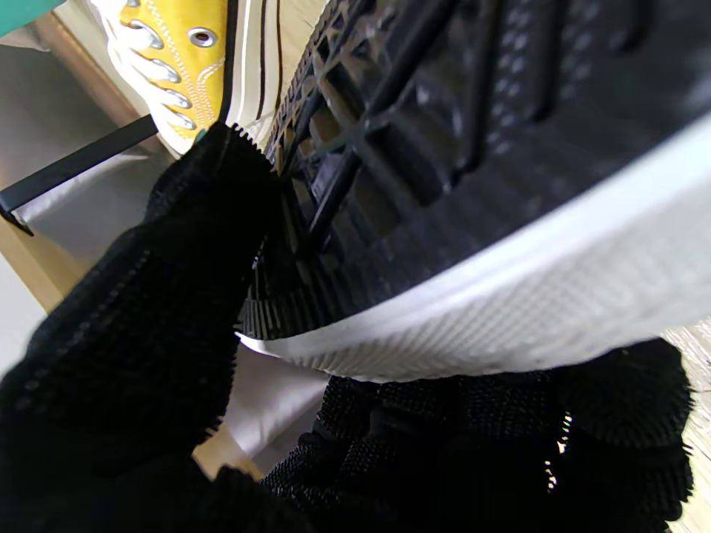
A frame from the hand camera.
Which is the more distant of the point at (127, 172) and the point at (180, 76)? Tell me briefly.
The farther one is the point at (127, 172).
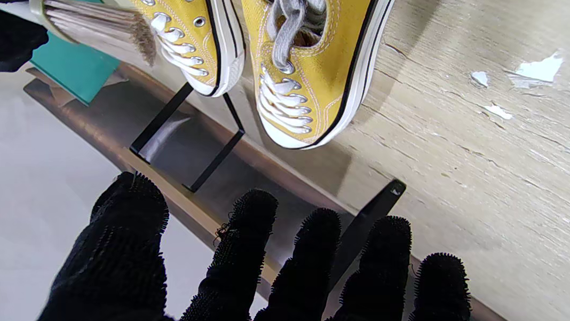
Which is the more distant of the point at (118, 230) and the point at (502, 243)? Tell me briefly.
The farther one is the point at (502, 243).
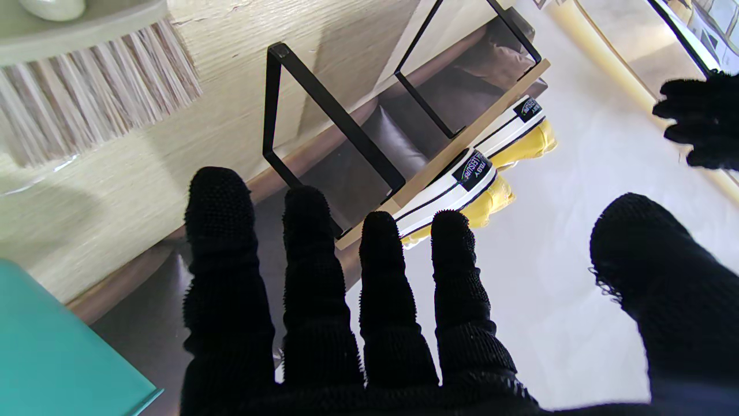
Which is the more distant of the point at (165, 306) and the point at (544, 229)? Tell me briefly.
The farther one is the point at (544, 229).
